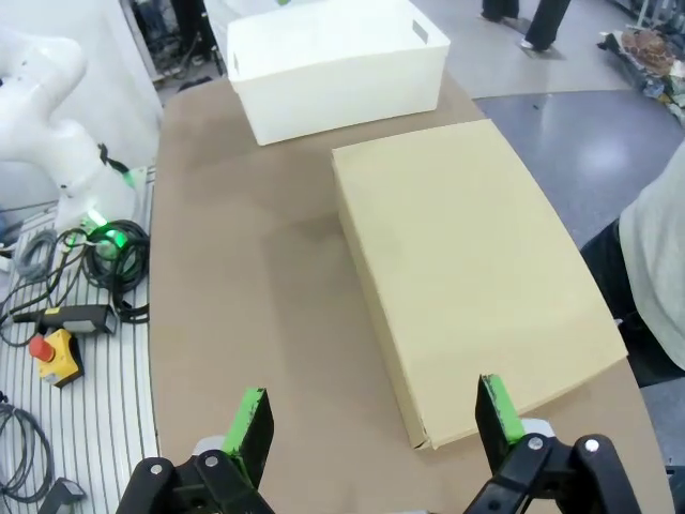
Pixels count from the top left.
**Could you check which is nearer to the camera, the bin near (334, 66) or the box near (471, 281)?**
The box

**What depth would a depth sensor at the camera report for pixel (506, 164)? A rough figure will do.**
Roughly 413 millimeters

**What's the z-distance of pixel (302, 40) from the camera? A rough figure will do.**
Roughly 684 millimeters

